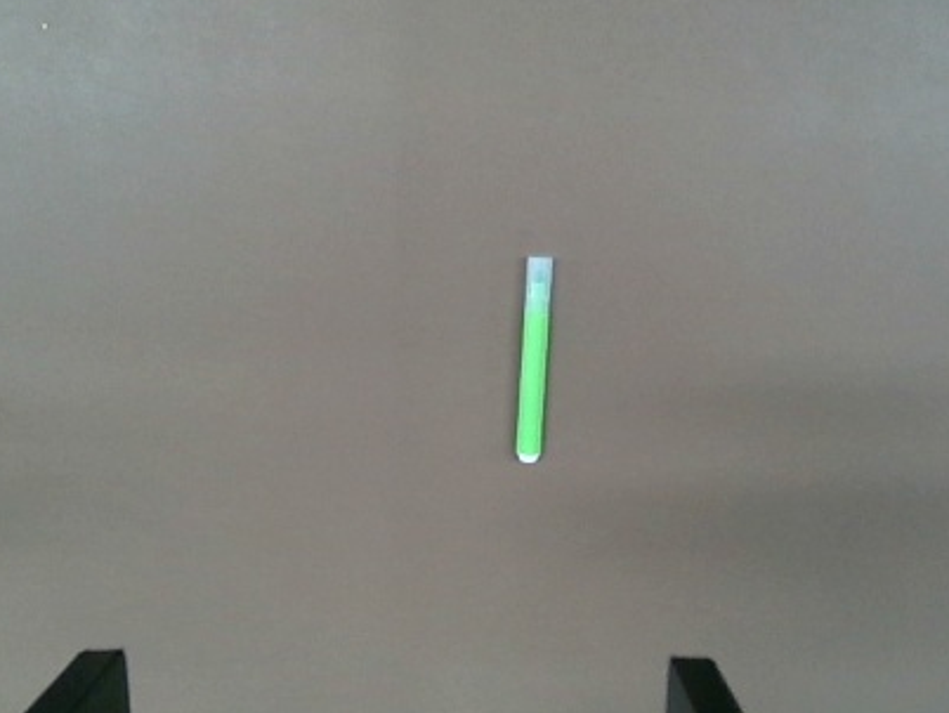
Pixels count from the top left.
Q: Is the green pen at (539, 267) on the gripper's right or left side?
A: right
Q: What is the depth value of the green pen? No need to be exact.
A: 58 centimetres
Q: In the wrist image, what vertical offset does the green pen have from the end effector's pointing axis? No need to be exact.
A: 6 centimetres up
